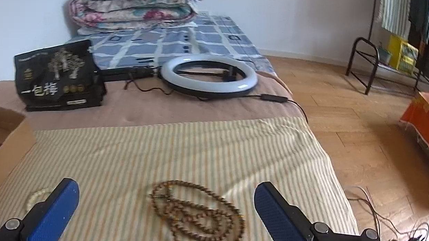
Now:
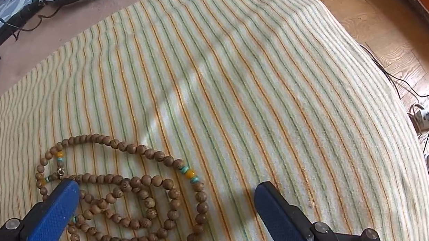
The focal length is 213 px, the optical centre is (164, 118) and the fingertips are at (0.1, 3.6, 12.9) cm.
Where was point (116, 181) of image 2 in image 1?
[204, 209]
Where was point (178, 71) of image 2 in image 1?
[246, 172]
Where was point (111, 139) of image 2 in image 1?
[208, 190]
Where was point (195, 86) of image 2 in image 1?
[252, 182]
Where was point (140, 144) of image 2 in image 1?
[221, 197]
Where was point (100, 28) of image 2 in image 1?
[206, 127]
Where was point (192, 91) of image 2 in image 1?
[249, 183]
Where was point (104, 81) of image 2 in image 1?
[207, 160]
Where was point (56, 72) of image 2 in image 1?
[172, 138]
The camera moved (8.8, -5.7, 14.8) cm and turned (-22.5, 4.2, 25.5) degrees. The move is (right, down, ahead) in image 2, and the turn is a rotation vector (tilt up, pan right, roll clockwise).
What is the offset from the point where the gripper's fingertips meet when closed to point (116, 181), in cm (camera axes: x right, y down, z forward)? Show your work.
In image 1: (204, 209)
Lens distortion: too large to triangulate
Depth by eye ~ 13.2 cm
Right of the camera ~ -3.1 cm
Down from the camera ~ 4.1 cm
Offset = (right, down, depth) - fingertips = (-3.1, 4.1, 13.2) - (0.1, 3.6, 12.9) = (-3.2, 0.5, 0.3) cm
Would closing now pinch that exact spot? maybe
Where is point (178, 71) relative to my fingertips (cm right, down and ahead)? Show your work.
In image 1: (246, 172)
Lens distortion: too large to triangulate
Depth by eye ~ 15.8 cm
Right of the camera = (x - centre x) * depth / focal length = (178 - 164) * 15.8 / 213 = 1.0 cm
Down from the camera = (y - centre y) * depth / focal length = (71 - 118) * 15.8 / 213 = -3.5 cm
Offset = (right, down, depth) - fingertips = (1.0, -3.5, 15.8) - (0.1, 3.6, 12.9) = (0.9, -7.1, 2.9) cm
Would closing now pinch that exact spot? no
